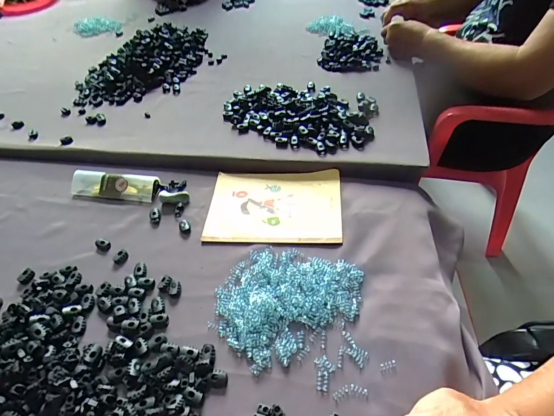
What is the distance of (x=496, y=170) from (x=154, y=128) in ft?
2.634

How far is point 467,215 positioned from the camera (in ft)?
3.877

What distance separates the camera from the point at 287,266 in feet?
1.562

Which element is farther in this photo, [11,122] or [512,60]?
[11,122]

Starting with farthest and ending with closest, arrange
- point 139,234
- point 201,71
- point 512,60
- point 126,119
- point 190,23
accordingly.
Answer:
point 190,23, point 201,71, point 126,119, point 512,60, point 139,234

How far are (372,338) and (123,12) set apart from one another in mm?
1358

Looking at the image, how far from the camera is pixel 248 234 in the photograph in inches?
20.73

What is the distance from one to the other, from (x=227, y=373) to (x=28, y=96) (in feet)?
2.817

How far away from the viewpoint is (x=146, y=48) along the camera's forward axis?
833 mm

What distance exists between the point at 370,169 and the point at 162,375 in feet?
1.393

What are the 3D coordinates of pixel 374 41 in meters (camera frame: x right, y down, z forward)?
(0.241, -0.412, 0.861)

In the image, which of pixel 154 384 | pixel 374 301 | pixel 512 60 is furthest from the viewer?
pixel 512 60

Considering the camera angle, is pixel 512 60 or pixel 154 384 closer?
pixel 154 384

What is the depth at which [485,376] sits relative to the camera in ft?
1.345

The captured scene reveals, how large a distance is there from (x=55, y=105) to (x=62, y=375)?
2.181 feet

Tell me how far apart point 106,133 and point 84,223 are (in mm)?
233

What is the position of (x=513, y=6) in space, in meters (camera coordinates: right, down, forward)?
(0.467, -0.399, 0.688)

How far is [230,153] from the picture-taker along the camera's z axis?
62.2 centimetres

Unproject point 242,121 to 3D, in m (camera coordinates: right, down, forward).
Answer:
(-0.067, -0.168, 0.675)

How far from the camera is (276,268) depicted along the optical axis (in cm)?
47.2

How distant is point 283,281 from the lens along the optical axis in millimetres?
456

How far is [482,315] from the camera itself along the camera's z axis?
41.82 inches

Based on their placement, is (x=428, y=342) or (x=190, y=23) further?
(x=190, y=23)
